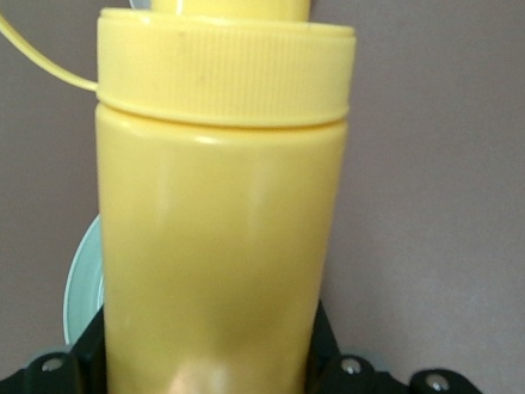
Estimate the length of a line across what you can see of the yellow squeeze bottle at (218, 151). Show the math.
Physical span ~ 4.8 cm
Endpoints: (98, 151), (343, 151)
Apparent span = 343 - 98 = 245 px
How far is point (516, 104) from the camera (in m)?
0.342
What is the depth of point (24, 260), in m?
0.419
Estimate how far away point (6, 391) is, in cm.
11.0
